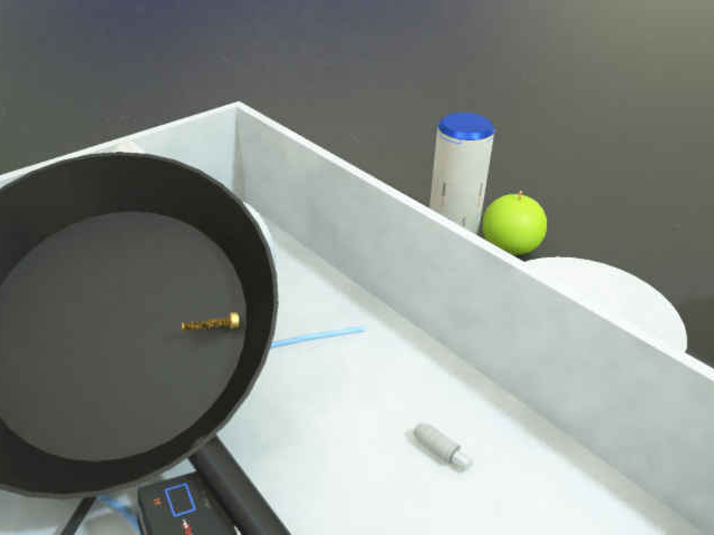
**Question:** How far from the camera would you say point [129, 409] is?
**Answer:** Approximately 43.9 cm.

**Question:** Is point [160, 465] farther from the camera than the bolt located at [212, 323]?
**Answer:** No.

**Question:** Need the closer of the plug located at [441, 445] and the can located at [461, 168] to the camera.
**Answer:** It's the plug.

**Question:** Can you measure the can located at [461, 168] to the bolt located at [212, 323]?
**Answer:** They're about 28.5 cm apart.

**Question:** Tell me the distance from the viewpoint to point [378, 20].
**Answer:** Around 127.7 cm.

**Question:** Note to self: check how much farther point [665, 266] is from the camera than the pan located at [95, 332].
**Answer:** By about 19.8 cm.

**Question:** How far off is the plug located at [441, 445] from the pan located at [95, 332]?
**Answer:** ~25.7 cm

